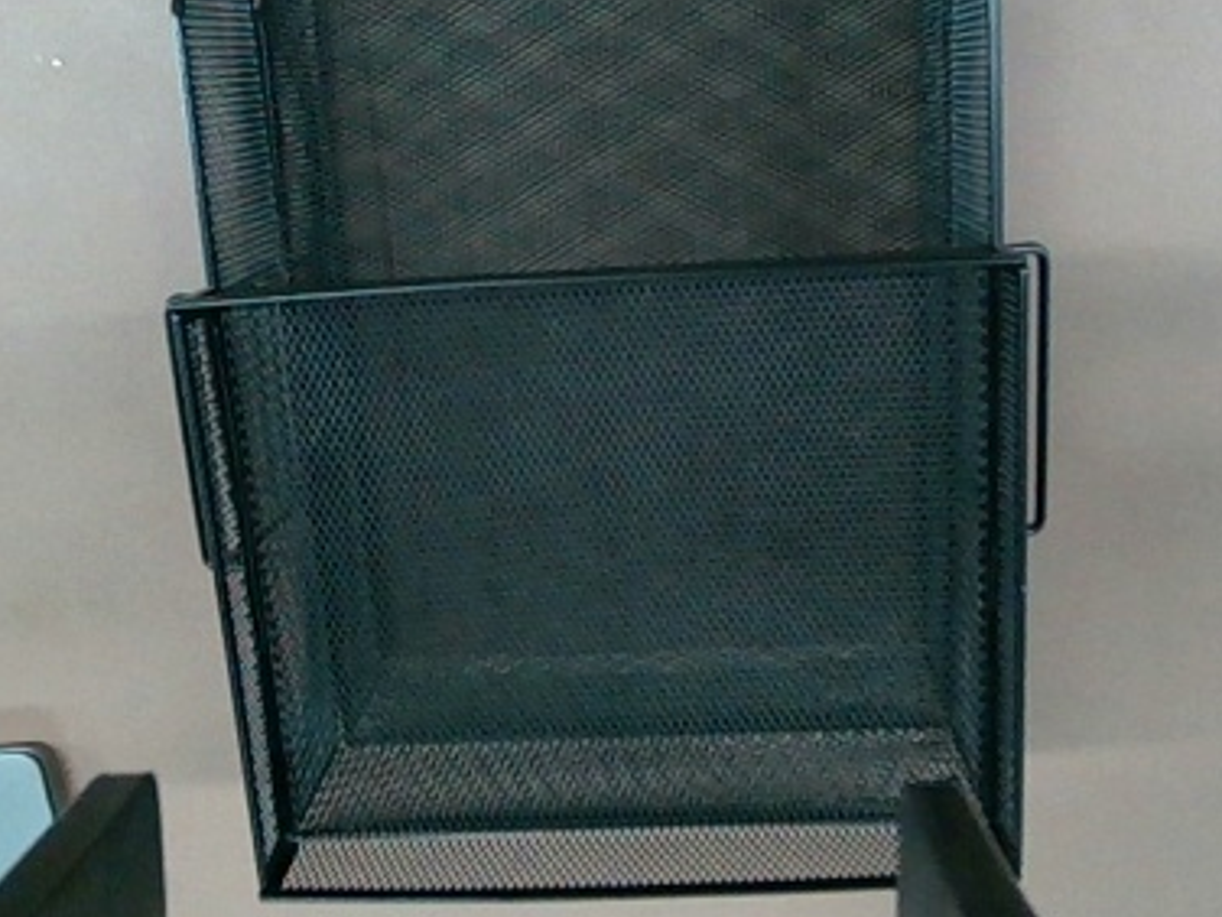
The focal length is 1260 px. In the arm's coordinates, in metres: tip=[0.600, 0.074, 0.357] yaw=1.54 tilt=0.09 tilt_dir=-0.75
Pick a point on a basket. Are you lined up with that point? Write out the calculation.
Basket: pixel (599, 385)
Spot straight below the gripper: (642, 344)
Offset right in the picture ≈ -0.017 m
Offset up in the picture ≈ -0.018 m
Picture right, in the arm's axes = (cos(yaw), sin(yaw)) = (cos(1.54), sin(1.54)) = (0.031, 1.000)
Picture up, in the arm's axes = (-sin(yaw), cos(yaw)) = (-1.000, 0.031)
Move = offset right × picture right + offset up × picture up = -0.017 × (0.031, 1.000) + (-0.018) × (-1.000, 0.031) = (0.017, -0.018) m
New position = tip + move = (0.600, 0.074) + (0.017, -0.018) = (0.617, 0.056) m
Distance to move = √(0.017² + (-0.018)²) = 0.025 m
Lined up (within 0.02 m)? 0.025 ≥ 0.02, so no
